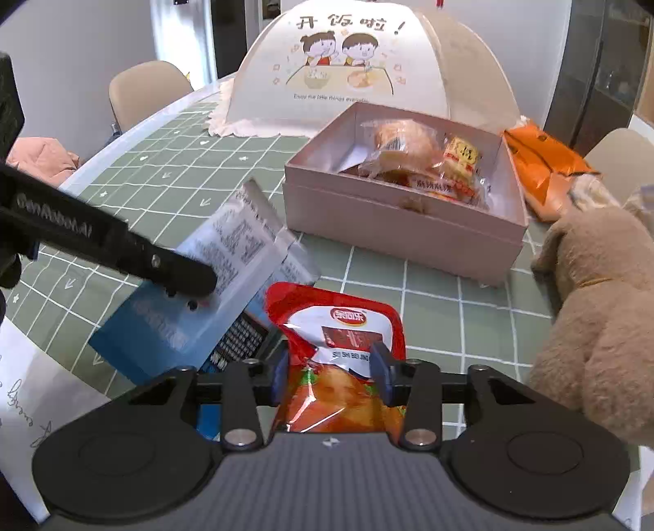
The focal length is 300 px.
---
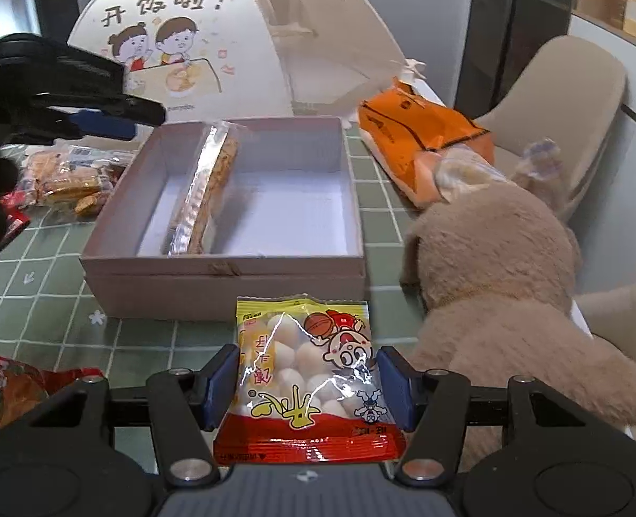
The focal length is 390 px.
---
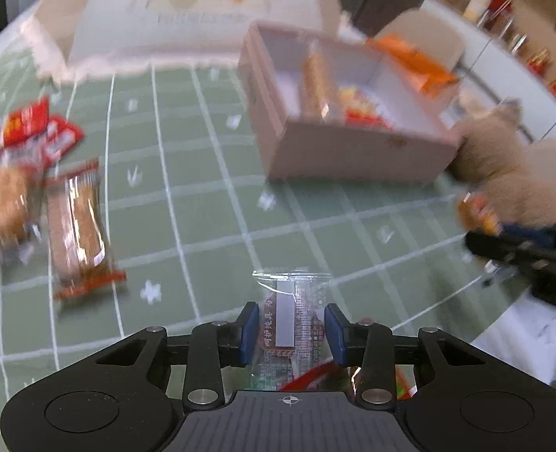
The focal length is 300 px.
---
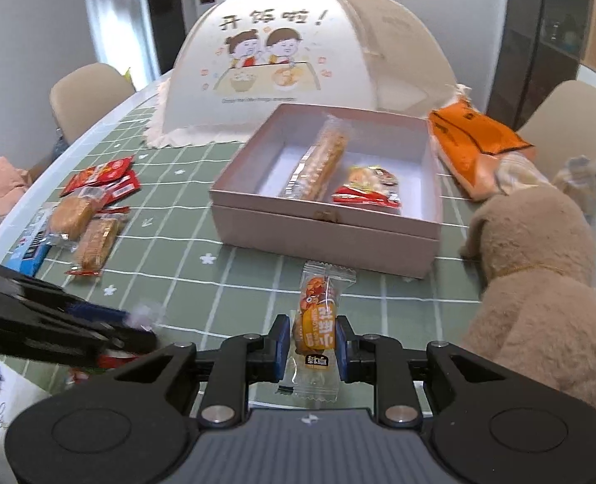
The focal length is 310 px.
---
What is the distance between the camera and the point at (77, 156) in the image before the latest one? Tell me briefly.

Roughly 8.4 inches.

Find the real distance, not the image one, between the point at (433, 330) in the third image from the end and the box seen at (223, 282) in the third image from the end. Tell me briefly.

Somewhere around 5.5 inches.

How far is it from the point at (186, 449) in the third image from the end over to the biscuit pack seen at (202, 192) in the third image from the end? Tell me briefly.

About 11.4 inches, straight-line.

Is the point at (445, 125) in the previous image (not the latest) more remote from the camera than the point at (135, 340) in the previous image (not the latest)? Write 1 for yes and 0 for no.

1

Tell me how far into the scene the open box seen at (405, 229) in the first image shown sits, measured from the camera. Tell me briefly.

Roughly 9.2 inches from the viewpoint.

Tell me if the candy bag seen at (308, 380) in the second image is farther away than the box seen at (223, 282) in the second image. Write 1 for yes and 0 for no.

0

